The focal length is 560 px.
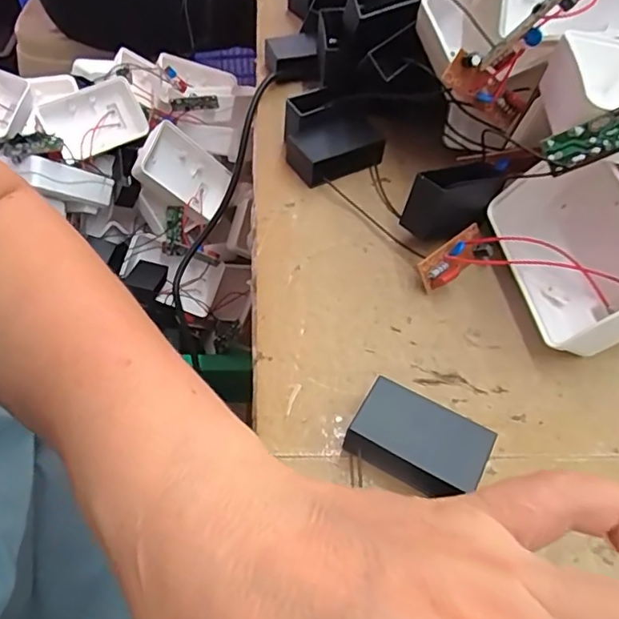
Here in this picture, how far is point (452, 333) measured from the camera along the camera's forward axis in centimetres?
26.5

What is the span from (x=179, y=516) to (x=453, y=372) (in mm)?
152

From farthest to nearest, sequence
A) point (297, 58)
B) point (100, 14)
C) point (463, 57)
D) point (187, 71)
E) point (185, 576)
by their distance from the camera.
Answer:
point (100, 14) → point (187, 71) → point (297, 58) → point (463, 57) → point (185, 576)

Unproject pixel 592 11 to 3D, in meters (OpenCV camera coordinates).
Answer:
(0.121, -0.128, 0.257)

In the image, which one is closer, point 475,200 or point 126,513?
point 126,513

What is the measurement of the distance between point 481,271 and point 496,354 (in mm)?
49

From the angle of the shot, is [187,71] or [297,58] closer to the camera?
[297,58]

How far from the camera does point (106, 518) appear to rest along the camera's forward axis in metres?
0.138

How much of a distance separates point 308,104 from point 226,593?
0.889 feet

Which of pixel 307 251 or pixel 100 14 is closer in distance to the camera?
pixel 307 251

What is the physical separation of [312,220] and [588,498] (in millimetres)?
198

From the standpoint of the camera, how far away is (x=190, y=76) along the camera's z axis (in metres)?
0.594

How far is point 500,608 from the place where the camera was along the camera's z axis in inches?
4.33

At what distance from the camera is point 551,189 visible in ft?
0.938

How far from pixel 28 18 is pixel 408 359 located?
1.082 m

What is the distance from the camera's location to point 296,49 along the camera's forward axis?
37.8cm

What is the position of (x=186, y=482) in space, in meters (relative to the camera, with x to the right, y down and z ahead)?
(-0.032, 0.044, 0.138)

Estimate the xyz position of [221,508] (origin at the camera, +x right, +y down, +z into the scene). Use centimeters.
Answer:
(-2.2, 4.8, 13.2)

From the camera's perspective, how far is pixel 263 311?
26.3 cm

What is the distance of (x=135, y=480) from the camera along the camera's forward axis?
0.140m

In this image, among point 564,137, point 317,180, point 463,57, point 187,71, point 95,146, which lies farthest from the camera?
point 187,71

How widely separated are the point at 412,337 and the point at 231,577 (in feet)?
0.536

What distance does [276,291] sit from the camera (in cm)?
27.2
